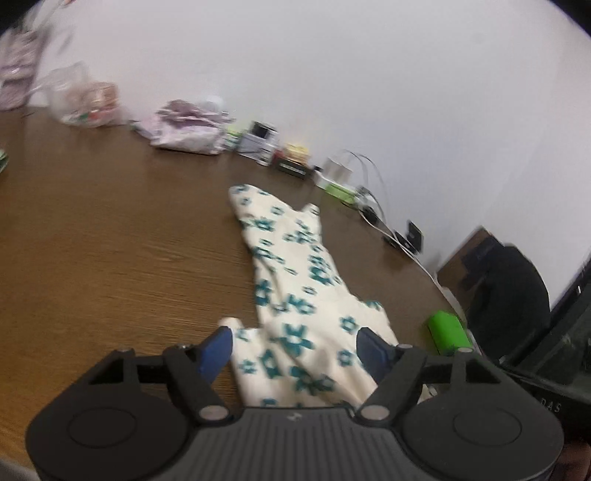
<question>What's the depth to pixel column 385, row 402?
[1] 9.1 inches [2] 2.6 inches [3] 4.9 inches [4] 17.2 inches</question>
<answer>[2] 2.6 inches</answer>
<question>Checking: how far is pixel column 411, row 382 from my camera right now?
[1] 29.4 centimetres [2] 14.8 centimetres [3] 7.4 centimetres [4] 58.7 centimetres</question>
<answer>[3] 7.4 centimetres</answer>
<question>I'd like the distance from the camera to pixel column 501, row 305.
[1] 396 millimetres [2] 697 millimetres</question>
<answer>[2] 697 millimetres</answer>
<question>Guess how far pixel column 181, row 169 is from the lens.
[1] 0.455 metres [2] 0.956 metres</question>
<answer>[1] 0.455 metres</answer>
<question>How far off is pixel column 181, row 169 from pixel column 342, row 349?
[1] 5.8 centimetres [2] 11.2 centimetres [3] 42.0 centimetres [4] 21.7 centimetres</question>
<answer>[3] 42.0 centimetres</answer>
